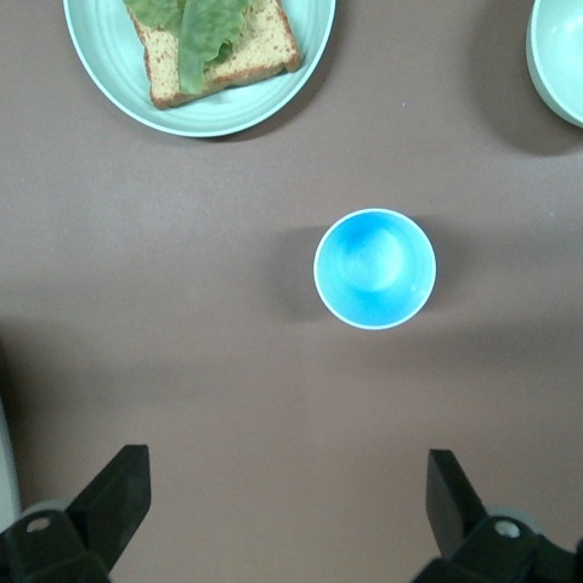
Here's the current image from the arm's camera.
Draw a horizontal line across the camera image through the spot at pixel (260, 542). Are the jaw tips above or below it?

In the camera image, the jaw tips are above the spot at pixel (260, 542).

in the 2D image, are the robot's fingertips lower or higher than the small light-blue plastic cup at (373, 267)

In the 2D image, the robot's fingertips appear lower than the small light-blue plastic cup at (373, 267).

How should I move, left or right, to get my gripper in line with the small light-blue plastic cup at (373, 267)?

Hmm, right.

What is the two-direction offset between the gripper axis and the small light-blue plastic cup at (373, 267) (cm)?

Move 5.3 centimetres right and 6.6 centimetres up.

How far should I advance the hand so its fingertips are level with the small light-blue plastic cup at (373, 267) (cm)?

Around 22.2 centimetres forward.

